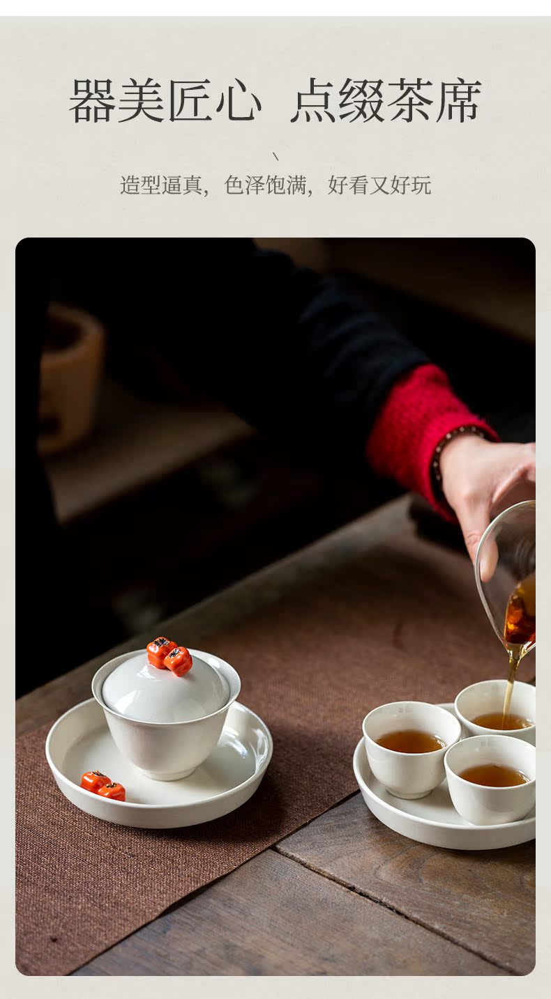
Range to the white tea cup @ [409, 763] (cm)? 108.2 cm from the camera.
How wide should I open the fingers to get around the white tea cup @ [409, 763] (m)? Best guess: 0.066 m.
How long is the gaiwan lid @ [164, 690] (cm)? Around 8.5 cm long.
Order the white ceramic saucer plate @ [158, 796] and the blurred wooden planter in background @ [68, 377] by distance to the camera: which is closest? The nearer one is the white ceramic saucer plate.
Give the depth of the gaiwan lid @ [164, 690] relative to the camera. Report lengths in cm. Estimated at 107.4 cm.
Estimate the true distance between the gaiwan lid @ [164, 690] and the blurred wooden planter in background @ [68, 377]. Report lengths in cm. Around 97.2 cm.
